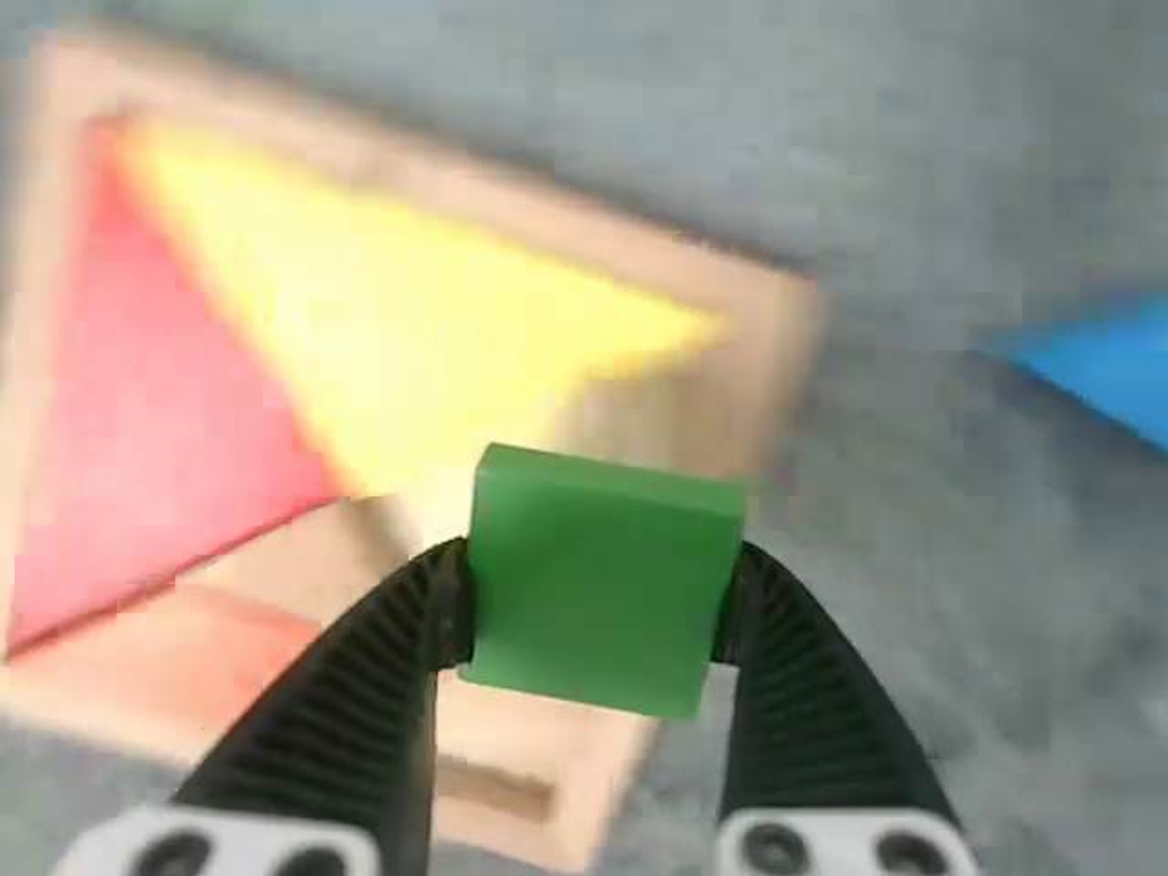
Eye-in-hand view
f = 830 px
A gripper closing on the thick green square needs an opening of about 36mm.
